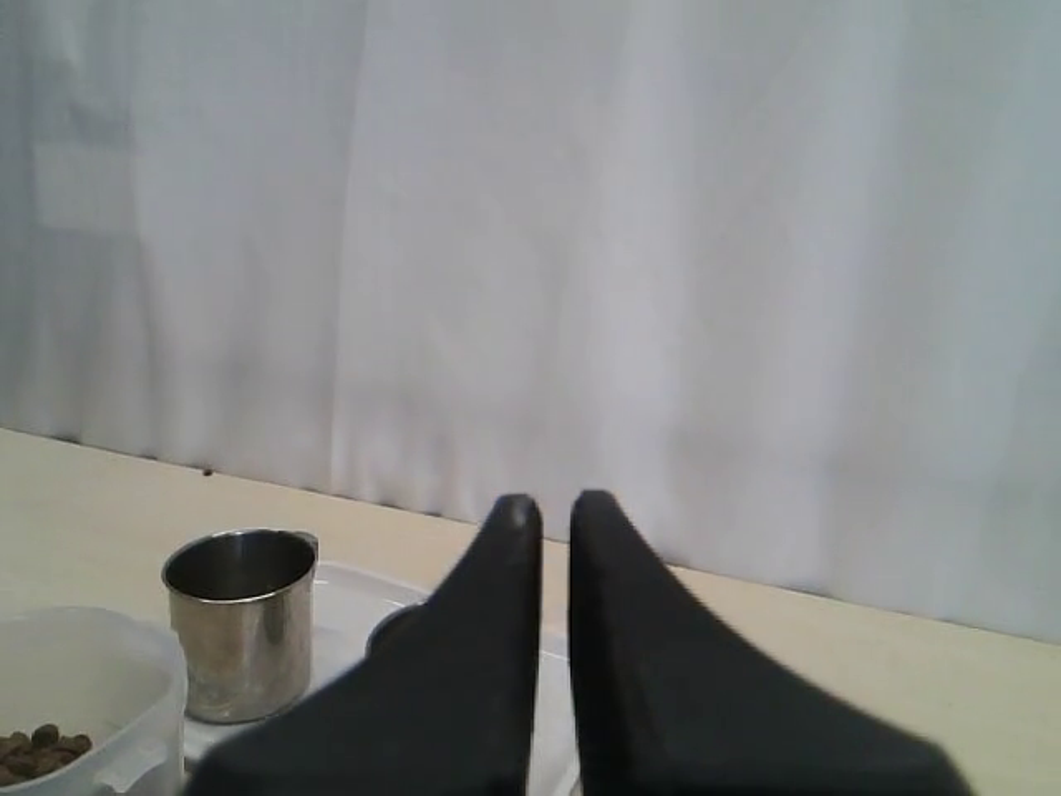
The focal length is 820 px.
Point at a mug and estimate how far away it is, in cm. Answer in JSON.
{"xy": [241, 584], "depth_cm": 51.0}
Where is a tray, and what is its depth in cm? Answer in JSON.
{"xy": [352, 597], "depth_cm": 60.6}
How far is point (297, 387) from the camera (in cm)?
76.6
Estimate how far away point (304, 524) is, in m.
0.72
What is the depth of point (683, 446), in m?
0.67
